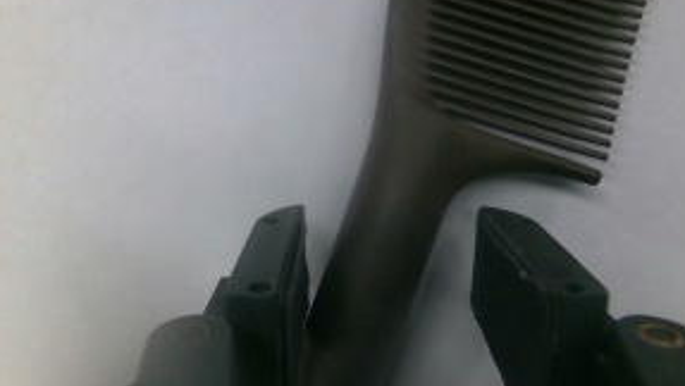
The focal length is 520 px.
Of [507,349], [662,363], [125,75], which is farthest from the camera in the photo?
[125,75]

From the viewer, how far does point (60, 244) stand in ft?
0.415

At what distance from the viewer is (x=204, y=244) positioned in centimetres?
12.0

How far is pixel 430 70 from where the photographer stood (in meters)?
0.105

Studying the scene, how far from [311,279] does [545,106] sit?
5.9 centimetres

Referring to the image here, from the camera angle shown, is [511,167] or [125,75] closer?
[511,167]

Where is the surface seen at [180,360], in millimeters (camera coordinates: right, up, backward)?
(-20, -21, -63)

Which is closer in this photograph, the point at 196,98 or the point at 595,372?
the point at 595,372

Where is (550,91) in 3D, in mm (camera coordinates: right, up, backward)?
(42, 20, -104)

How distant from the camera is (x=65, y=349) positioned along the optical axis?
0.410ft

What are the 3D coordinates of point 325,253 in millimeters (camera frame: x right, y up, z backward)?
(-4, -14, -115)

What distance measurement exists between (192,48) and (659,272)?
0.112m

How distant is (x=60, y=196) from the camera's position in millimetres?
127

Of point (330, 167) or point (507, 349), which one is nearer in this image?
point (507, 349)

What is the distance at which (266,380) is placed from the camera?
7.2cm

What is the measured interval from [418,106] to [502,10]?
1.01 inches

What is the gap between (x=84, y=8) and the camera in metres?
0.128

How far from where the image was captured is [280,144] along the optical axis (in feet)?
0.386

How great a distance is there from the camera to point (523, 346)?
0.073 m

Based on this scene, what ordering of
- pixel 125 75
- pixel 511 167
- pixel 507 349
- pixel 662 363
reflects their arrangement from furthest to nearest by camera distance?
pixel 125 75, pixel 511 167, pixel 507 349, pixel 662 363

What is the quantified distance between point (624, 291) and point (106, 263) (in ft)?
0.379

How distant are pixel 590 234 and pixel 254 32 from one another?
8.5cm

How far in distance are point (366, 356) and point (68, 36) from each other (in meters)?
0.106
